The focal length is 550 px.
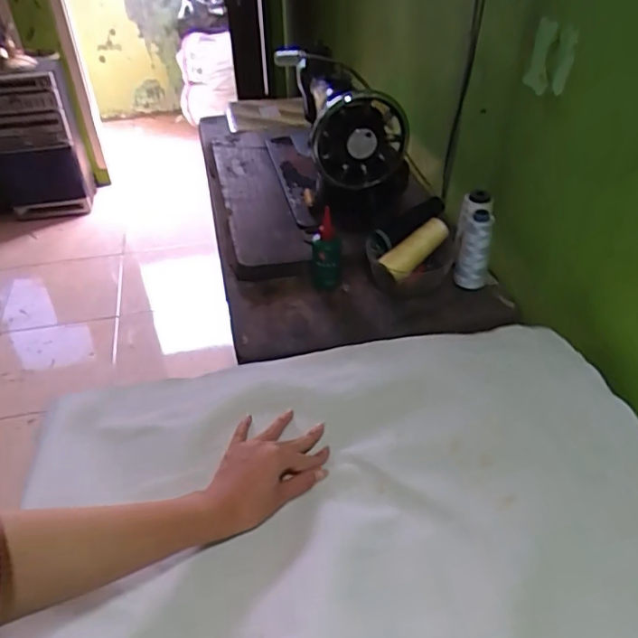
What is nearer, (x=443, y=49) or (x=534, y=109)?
(x=534, y=109)

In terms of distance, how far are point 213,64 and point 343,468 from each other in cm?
247.2

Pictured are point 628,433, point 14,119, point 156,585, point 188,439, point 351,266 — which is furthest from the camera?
point 14,119

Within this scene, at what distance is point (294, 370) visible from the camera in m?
0.654

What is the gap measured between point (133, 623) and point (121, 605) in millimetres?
21

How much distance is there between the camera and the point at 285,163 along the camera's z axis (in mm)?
1058

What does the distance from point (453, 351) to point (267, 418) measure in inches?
9.04

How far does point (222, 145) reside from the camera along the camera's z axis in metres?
1.117

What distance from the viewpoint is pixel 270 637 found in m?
0.416

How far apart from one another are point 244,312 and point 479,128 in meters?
0.453

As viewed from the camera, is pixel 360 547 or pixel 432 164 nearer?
pixel 360 547

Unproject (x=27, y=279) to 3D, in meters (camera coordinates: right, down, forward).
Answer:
(-1.190, -0.161, 2.259)

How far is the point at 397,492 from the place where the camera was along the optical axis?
0.542 meters

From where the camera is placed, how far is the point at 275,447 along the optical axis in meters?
0.528

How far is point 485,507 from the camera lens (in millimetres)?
515

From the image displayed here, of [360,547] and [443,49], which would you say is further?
[443,49]

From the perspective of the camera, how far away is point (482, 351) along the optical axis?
2.100ft

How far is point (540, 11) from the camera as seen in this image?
663mm

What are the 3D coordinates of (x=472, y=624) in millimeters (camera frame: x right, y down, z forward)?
(119, 238, 430)

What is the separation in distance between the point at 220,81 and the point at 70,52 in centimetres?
67.2

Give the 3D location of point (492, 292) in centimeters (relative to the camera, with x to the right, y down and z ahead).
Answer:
(25.1, -3.8, 79.8)

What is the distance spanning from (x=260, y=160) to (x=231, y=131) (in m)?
0.122

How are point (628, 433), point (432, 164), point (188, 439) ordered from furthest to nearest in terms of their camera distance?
point (432, 164)
point (188, 439)
point (628, 433)
